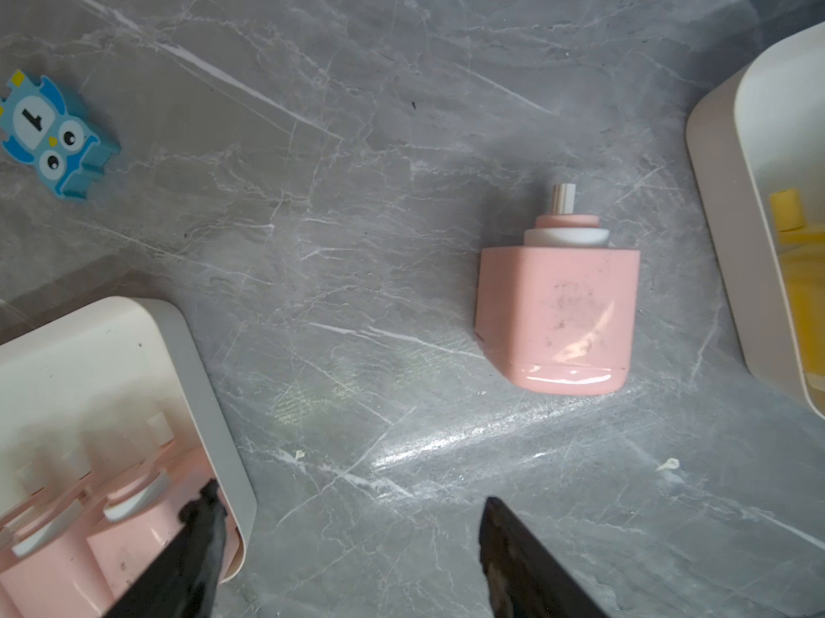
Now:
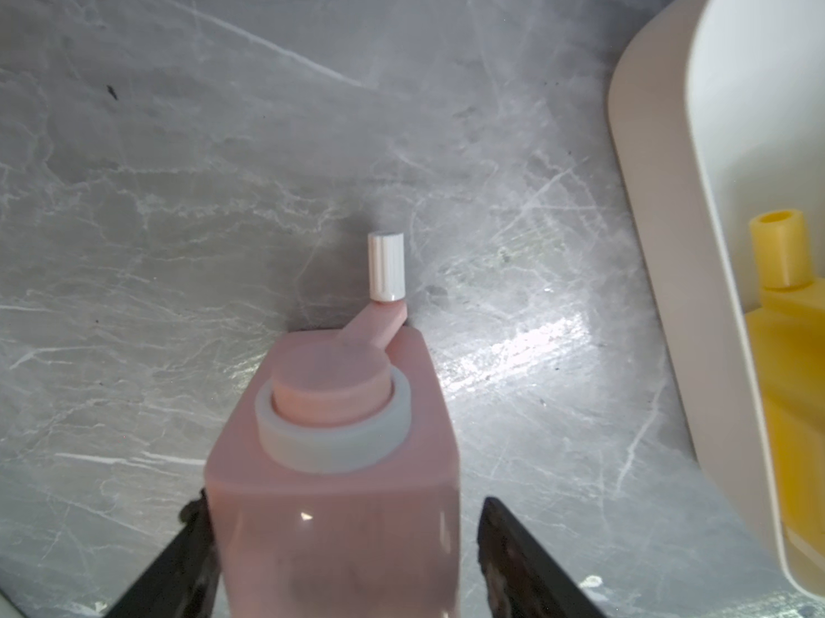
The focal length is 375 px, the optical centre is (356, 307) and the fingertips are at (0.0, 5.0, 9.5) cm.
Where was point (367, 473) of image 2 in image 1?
[599, 248]
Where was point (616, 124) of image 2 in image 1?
[690, 142]
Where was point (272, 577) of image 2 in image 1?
[549, 296]
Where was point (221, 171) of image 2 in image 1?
[463, 151]
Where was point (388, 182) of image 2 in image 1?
[558, 164]
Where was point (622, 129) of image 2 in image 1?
[694, 144]
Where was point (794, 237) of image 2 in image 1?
[795, 200]
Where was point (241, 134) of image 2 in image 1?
[479, 132]
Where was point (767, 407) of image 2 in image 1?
[787, 285]
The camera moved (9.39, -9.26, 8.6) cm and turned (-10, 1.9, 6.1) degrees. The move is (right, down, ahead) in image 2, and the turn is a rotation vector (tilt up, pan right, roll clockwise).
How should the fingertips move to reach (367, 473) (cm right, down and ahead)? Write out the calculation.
In image 1: (599, 248)
Lens distortion: small
Without the rotation = (599, 248) rotated by (10, -1.9, -6.1) degrees = (582, 154)
Parallax in y = 154 − 473 = -319 px
Pixels from centre = 154 − 307 = -153 px
Depth = (focal length × move down − pixels from centre × move ahead) / parallax = (375 × (-9.26) − (-153) × 8.6) / (-319) = (-3472.5 − (-1315.8)) / (-319) = -2156.7 / (-319) = 6.8 cm
Right of the camera ≈ 0.2 cm
Down from the camera ≈ 2.8 cm
From the fingertips = (right, down, depth) − fingertips = (0.2, 2.8, 6.8) − (0.0, 5.0, 9.5) = (0.2, -2.2, -2.7) cm
Would closing now pinch that exact spot? no
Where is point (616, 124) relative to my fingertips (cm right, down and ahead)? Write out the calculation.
In image 1: (690, 142)
Lens distortion: small, but non-square pixels can throw off triangulation
Depth by eye ≈ 11.3 cm
Right of the camera ≈ 7.9 cm
Down from the camera ≈ -5.2 cm
From the fingertips = (right, down, depth) − fingertips = (7.9, -5.2, 11.3) − (0.0, 5.0, 9.5) = (7.9, -10.2, 1.8) cm
Would closing now pinch that exact spot? no
